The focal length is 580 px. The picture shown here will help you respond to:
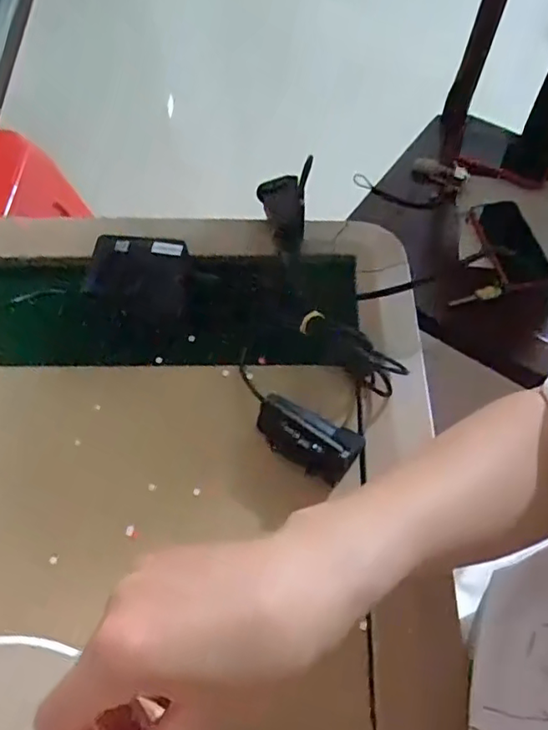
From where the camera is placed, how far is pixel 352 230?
50.6cm

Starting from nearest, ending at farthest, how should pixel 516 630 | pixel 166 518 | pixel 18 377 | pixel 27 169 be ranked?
pixel 516 630
pixel 166 518
pixel 18 377
pixel 27 169

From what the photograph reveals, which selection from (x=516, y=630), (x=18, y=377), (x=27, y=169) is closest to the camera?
(x=516, y=630)

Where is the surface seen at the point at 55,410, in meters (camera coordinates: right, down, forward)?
(-0.172, 0.036, 0.457)

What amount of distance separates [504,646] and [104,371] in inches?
13.55

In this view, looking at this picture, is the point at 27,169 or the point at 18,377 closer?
the point at 18,377

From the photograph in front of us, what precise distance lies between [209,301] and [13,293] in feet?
0.527

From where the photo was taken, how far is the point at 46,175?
908 mm

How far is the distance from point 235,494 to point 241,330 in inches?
5.26

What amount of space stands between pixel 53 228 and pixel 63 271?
3.55 inches

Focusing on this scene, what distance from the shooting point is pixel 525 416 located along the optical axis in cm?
32.6

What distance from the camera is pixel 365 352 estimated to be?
461 millimetres

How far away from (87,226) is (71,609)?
327mm

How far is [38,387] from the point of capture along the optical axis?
463mm

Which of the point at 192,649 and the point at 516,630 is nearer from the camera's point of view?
the point at 192,649

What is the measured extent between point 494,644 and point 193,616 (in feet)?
0.825

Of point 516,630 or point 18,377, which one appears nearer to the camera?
point 516,630

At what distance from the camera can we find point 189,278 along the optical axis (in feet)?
1.565

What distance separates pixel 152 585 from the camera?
21.4 cm

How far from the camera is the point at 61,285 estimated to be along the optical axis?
474mm

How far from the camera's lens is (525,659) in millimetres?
344

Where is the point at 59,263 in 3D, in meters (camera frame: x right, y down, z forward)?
(-0.178, -0.084, 0.482)

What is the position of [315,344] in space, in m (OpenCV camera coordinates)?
(0.033, -0.016, 0.466)
